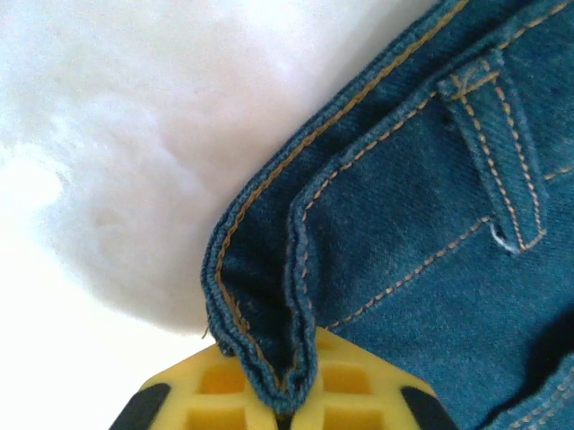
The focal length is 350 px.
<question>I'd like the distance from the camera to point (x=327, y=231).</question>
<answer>86 millimeters</answer>
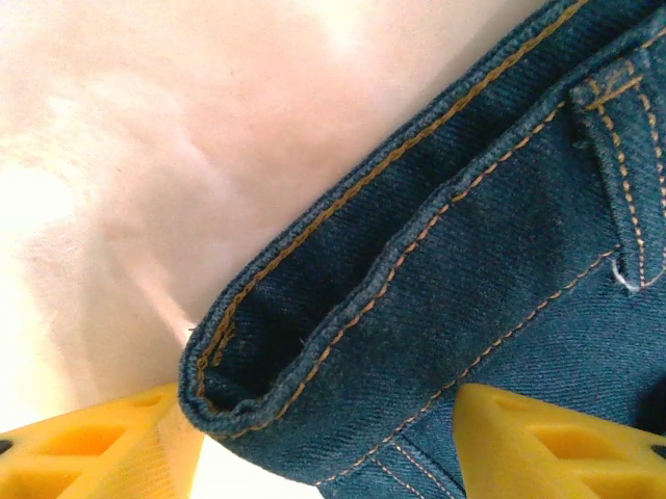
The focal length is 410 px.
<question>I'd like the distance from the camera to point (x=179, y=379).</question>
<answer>90 millimeters</answer>
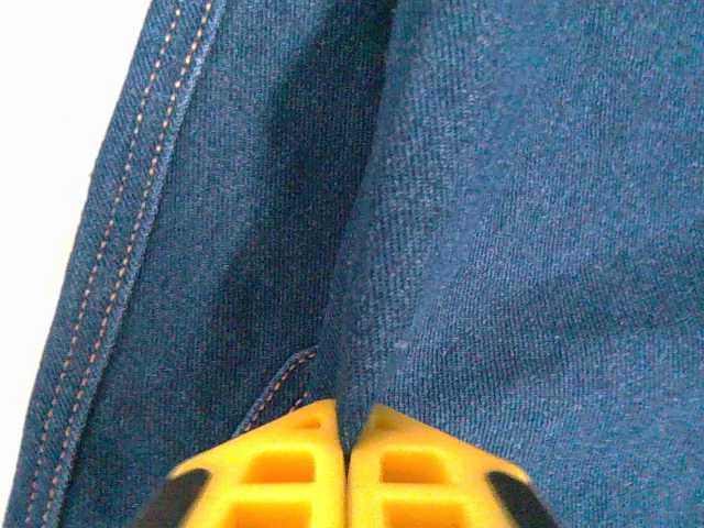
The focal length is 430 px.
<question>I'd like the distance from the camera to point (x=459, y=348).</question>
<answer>109 millimeters</answer>
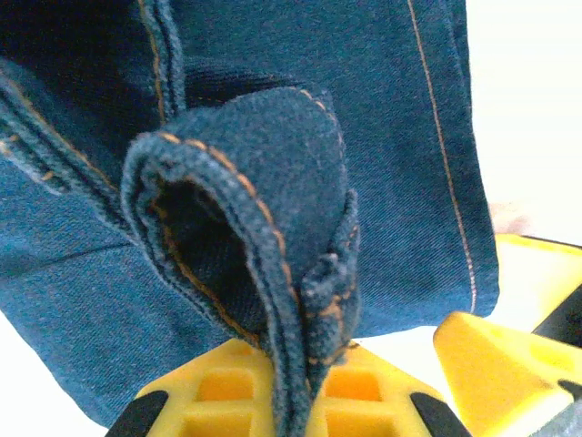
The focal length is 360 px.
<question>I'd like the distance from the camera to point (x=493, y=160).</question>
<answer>195 millimeters</answer>
